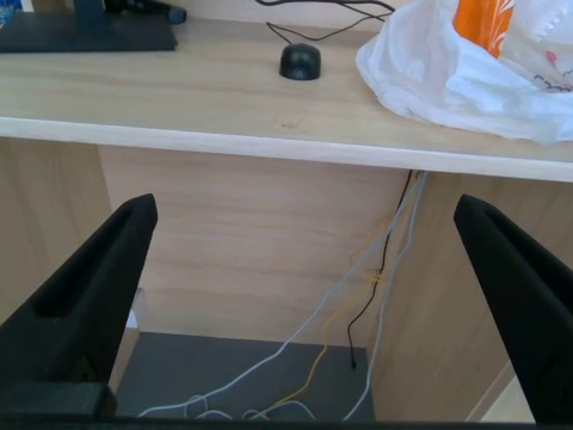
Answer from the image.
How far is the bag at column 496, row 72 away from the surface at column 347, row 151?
128 millimetres
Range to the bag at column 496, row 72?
303 millimetres
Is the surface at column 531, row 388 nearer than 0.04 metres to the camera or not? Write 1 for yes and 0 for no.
0
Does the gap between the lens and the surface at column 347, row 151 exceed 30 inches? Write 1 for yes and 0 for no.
0
